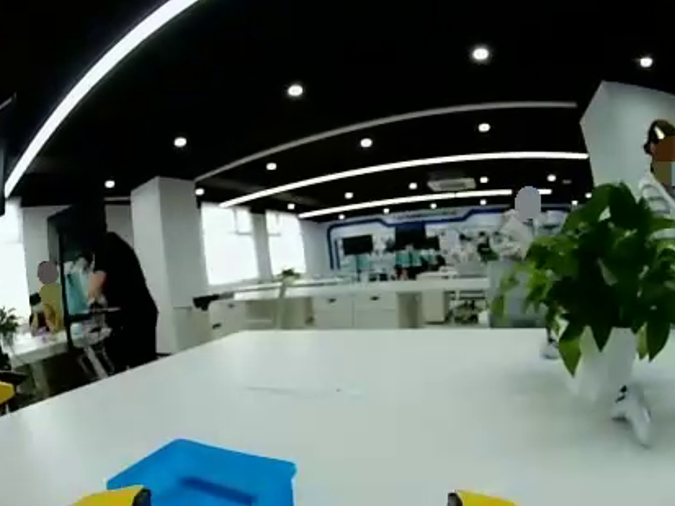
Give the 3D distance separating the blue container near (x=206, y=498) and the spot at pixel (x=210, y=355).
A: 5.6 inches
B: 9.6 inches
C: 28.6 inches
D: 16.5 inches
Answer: C
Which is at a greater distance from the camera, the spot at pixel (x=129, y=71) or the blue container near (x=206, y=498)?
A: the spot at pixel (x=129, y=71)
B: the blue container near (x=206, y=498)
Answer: A
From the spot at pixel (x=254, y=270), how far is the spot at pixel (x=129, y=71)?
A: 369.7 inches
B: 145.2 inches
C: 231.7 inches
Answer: B
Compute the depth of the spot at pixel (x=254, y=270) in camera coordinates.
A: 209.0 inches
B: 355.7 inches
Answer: A
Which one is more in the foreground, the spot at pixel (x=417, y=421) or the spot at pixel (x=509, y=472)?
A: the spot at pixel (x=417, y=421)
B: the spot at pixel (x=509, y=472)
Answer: B
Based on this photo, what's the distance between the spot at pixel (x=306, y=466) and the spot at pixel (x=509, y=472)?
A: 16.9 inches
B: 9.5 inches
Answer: B
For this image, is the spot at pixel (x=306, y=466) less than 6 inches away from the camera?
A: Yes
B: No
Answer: B
